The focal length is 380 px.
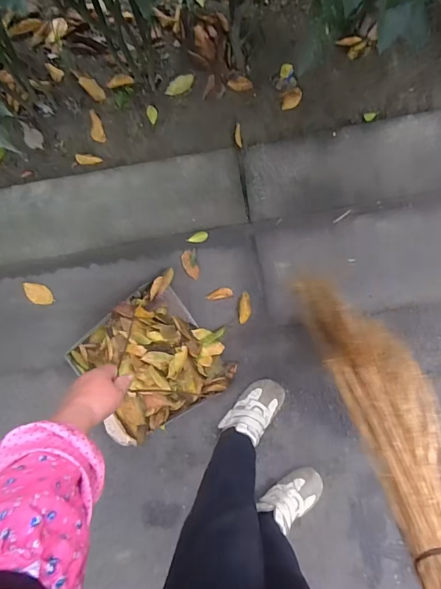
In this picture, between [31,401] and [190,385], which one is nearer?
[190,385]

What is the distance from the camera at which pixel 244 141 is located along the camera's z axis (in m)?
1.04

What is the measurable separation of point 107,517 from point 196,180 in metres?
0.96

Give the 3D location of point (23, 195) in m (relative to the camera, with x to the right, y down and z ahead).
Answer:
(-0.553, -0.278, 1.072)

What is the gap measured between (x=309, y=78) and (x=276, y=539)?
1.13 meters

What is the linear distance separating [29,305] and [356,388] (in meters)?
0.92

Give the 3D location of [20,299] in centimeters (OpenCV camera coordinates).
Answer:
(-58.3, 1.4, 111.3)

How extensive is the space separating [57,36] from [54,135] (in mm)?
265

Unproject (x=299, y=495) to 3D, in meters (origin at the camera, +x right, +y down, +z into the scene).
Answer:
(0.205, 0.520, 0.989)

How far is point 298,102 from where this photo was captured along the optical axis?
1.04m

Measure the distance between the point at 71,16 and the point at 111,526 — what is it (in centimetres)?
141.4

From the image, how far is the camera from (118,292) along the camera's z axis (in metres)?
1.11

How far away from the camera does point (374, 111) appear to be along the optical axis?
103.0 centimetres

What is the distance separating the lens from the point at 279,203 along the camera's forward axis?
1055 millimetres

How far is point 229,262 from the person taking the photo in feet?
3.59

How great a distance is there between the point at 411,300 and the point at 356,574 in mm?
754

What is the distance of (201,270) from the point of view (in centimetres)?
109.4

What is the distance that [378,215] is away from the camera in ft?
3.56

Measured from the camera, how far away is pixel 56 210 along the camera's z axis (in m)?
1.08
